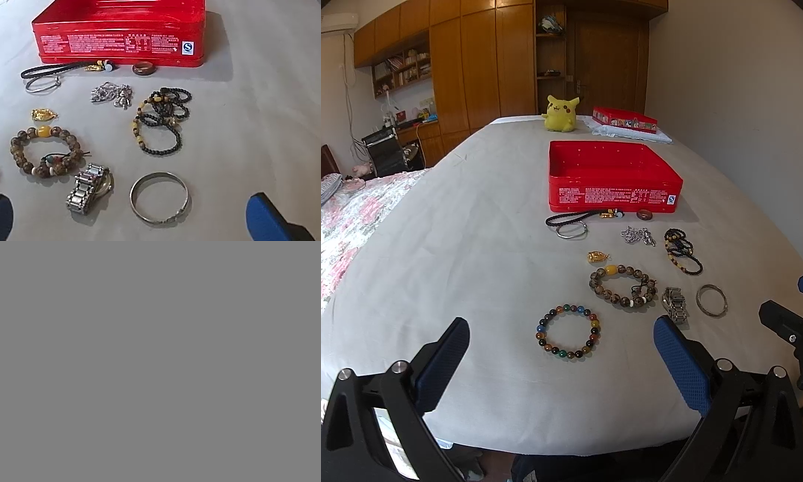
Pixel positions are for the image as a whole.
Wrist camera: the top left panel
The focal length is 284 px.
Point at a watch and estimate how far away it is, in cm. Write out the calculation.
Location: (90, 189)
Edges: (76, 175), (98, 198)
Size in pixels = √((98 − 76)² + (198 − 175)²) = 32 px
Physical size ≈ 2.8 cm
Depth = focal length × physical size / size in pixels = 284 × 2.8 / 32 = 24.8 cm
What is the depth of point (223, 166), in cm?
25.0
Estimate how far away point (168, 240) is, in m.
0.203
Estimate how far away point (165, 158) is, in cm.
26.3
